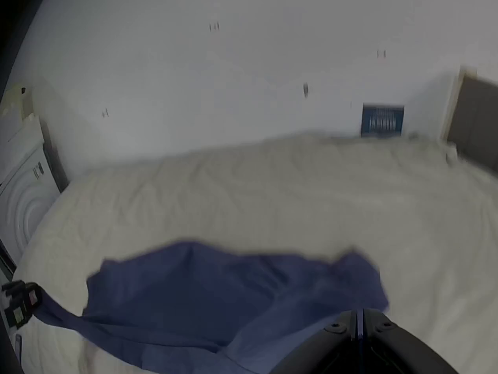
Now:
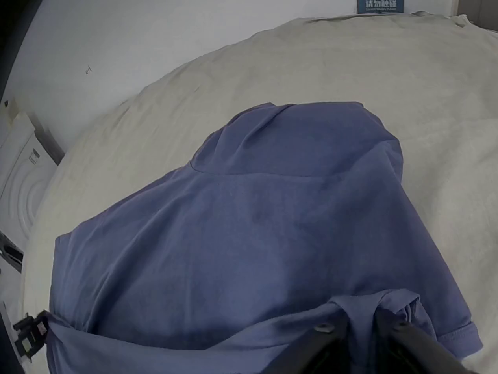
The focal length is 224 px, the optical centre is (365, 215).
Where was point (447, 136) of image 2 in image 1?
[427, 320]
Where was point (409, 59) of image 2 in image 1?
[405, 229]
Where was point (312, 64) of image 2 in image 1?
[329, 226]
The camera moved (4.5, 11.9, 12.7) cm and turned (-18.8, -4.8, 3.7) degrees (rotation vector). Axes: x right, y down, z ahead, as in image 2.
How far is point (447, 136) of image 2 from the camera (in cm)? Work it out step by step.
Match in image 1: (427, 320)
Lens distortion: too large to triangulate
Depth ~ 19.5 cm
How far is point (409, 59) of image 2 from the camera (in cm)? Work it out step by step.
Match in image 1: (405, 229)
Lens distortion: too large to triangulate
Depth ~ 28.5 cm
